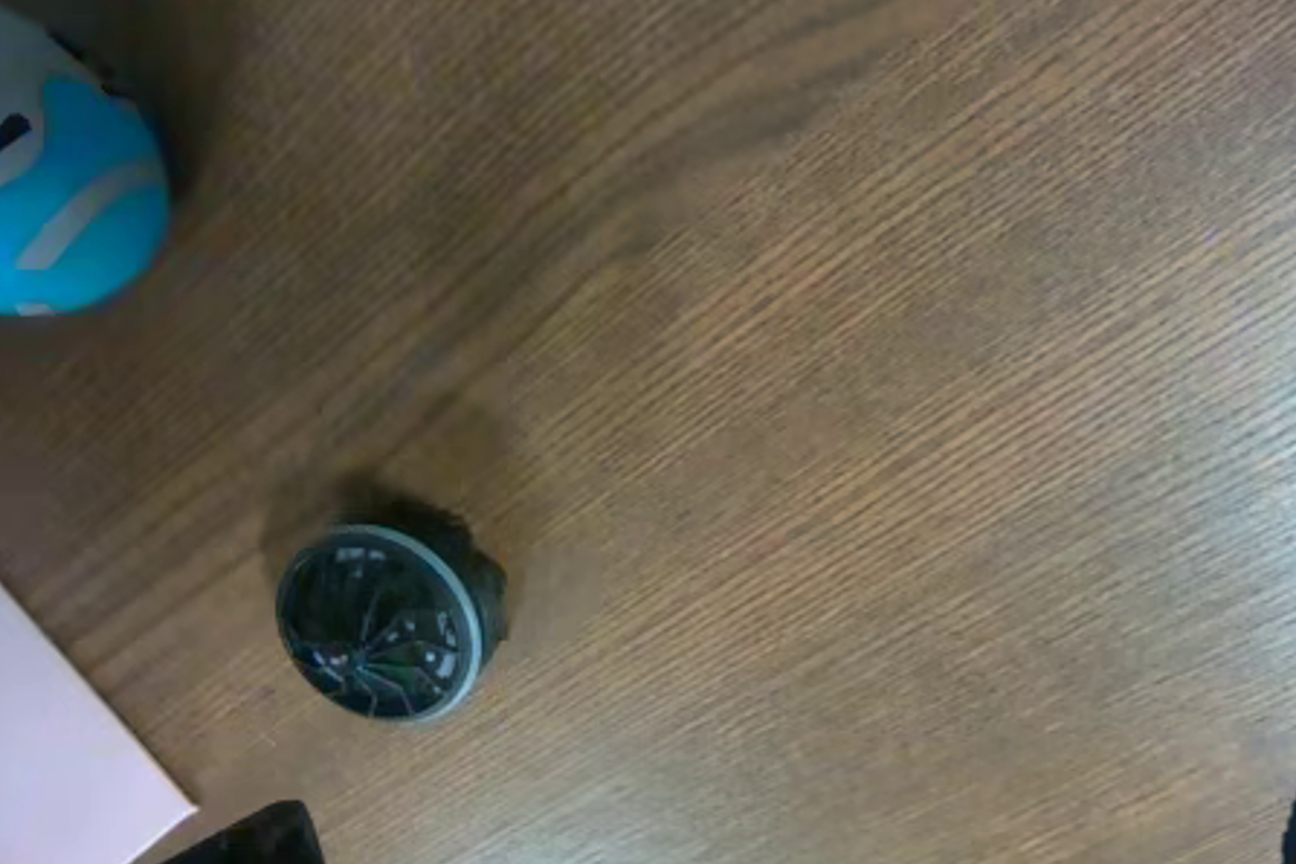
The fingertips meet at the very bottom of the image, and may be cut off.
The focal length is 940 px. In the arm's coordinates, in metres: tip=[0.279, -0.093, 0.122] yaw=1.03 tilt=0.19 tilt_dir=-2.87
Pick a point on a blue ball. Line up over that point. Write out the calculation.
Blue ball: at (10, 152)
Spot straight below the gripper: (861, 495)
Error right in the image ≈ -0.158 m
Error up in the image ≈ 0.074 m
Image right, in the arm's axes = (cos(yaw), sin(yaw)) = (cos(1.03), sin(1.03)) = (0.515, 0.857)
Image up, in the arm's axes = (-sin(yaw), cos(yaw)) = (-0.857, 0.515)
Move = error right · image right + error up · image up = -0.158 · (0.515, 0.857) + 0.074 · (-0.857, 0.515) = (-0.145, -0.097) m
Target = tip + move = (0.279, -0.093) + (-0.145, -0.097) = (0.134, -0.190) m
Length of the move = √((-0.145)² + (-0.097)²) = 0.174 m
Lined up already (within 0.02 m)? 0.174 ≥ 0.02, so no
